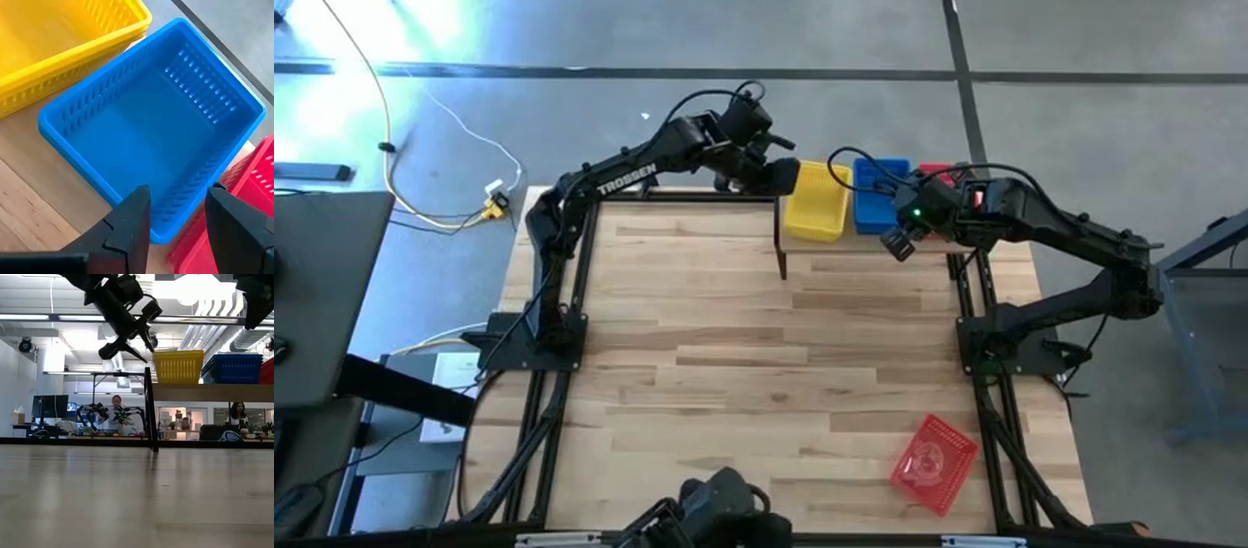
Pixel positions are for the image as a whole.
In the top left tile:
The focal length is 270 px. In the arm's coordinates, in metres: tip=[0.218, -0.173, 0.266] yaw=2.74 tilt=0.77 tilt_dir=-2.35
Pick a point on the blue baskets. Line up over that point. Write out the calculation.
Blue baskets: pixel (149, 131)
Going straight down, the gripper lands at: (89, 230)
Offset right in the image ≈ 0.029 m
Offset up in the image ≈ 0.083 m
Image right, in the arm's axes = (cos(yaw), sin(yaw)) = (cos(2.74), sin(2.74)) = (-0.920, 0.391)
Image up, in the arm's axes = (-sin(yaw), cos(yaw)) = (-0.391, -0.920)
Move = offset right × image right + offset up × image up = 0.029 × (-0.920, 0.391) + 0.083 × (-0.391, -0.920) = (-0.059, -0.065) m
Target = tip + move = (0.218, -0.173) + (-0.059, -0.065) = (0.159, -0.238) m
Length of the move = √((-0.059)² + (-0.065)²) = 0.088 m
Lined up to begin with (within 0.02 m)? 0.088 ≥ 0.02, so no
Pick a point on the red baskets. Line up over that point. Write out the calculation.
Red baskets: pixel (273, 206)
Going straight down, the gripper lands at: (89, 230)
Offset right in the image ≈ 0.177 m
Offset up in the image ≈ 0.021 m
Image right, in the arm's axes = (cos(yaw), sin(yaw)) = (cos(2.74), sin(2.74)) = (-0.920, 0.391)
Image up, in the arm's axes = (-sin(yaw), cos(yaw)) = (-0.391, -0.920)
Move = offset right × image right + offset up × image up = 0.177 × (-0.920, 0.391) + 0.021 × (-0.391, -0.920) = (-0.171, 0.050) m
Target = tip + move = (0.218, -0.173) + (-0.171, 0.050) = (0.047, -0.123) m
Length of the move = √((-0.171)² + 0.050²) = 0.178 m
Lined up to begin with (within 0.02 m)? 0.178 ≥ 0.02, so no
